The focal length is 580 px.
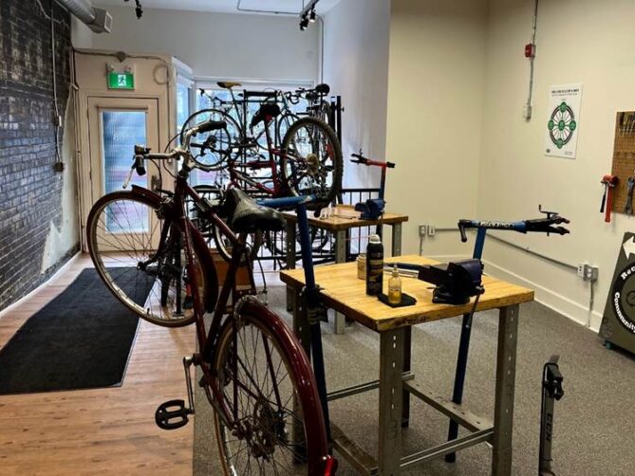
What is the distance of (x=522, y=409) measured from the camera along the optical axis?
2.78 metres

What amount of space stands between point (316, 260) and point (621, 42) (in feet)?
9.53

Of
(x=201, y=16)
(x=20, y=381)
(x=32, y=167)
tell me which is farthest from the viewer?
(x=201, y=16)

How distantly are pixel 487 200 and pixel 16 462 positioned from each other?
425 centimetres

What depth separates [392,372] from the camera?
1.72m

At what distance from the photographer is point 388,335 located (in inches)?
66.8

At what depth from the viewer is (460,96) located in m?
5.26

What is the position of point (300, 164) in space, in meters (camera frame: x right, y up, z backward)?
(-0.13, 0.58, -4.54)

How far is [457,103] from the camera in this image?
526 centimetres

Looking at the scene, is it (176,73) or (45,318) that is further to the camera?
(176,73)

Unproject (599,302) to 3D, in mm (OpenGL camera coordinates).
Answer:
(1936, -440, -3905)

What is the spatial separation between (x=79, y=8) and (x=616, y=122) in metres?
4.58

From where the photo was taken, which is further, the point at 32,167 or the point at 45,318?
the point at 32,167

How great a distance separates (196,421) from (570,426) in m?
1.73

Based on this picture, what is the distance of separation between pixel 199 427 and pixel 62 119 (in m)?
4.14

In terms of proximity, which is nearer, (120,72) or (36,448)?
(36,448)

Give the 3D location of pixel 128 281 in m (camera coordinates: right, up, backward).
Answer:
(-1.65, -0.38, -5.09)

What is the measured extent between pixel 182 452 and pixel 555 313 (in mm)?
3022

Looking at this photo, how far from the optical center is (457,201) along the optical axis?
5442 mm

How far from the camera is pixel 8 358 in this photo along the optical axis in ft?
11.0

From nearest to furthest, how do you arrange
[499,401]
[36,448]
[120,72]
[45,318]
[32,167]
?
[499,401]
[36,448]
[45,318]
[32,167]
[120,72]

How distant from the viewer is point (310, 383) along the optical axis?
1.52 metres

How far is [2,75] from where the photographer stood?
163 inches
